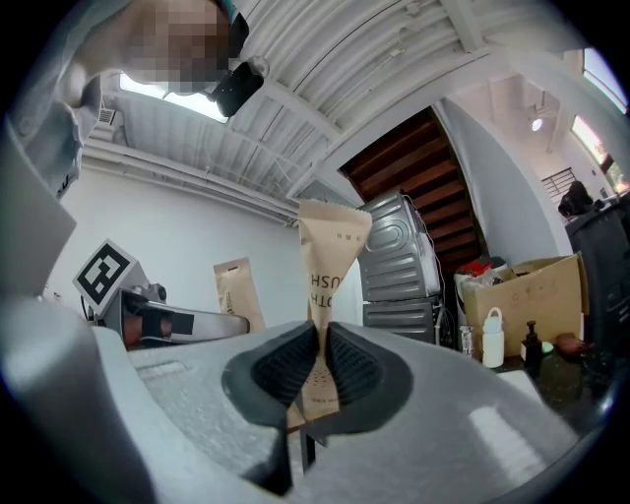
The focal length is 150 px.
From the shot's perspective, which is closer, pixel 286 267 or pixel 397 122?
pixel 397 122

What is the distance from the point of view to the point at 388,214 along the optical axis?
1099 millimetres

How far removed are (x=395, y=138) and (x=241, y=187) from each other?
197.9cm

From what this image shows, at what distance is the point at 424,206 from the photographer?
1679mm

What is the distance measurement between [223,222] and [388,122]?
2369mm

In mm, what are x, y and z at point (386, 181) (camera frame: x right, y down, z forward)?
(863, -835, 1724)

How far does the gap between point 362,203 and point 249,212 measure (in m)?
1.856

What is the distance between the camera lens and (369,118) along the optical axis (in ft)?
3.632

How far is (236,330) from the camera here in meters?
0.133

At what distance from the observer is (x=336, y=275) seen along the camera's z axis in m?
0.095

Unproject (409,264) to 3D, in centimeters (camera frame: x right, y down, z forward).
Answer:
(60.4, 11.7, 90.8)

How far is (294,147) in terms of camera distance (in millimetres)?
1631

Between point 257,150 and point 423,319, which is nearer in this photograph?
point 423,319

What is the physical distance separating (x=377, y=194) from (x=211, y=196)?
2.322 m

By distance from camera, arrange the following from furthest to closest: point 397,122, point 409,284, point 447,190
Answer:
point 447,190
point 397,122
point 409,284

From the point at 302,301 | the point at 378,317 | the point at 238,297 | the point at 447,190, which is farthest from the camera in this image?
the point at 302,301

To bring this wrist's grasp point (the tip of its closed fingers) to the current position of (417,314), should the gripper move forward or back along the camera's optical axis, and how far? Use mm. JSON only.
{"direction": "forward", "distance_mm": 676}

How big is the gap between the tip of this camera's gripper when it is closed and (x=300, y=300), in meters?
2.502

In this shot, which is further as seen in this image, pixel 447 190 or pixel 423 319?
pixel 447 190

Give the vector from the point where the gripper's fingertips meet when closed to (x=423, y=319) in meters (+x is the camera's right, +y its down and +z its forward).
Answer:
(0.648, 0.391, 0.642)

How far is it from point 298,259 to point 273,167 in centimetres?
156.2

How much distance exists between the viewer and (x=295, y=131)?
1436 millimetres

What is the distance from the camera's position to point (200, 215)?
171.9cm

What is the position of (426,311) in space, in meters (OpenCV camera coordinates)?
(0.656, 0.394, 0.750)

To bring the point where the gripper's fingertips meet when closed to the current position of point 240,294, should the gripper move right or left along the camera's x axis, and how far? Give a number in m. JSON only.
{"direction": "left", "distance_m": 0.087}

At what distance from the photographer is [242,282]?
0.171 metres

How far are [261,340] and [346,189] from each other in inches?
86.67
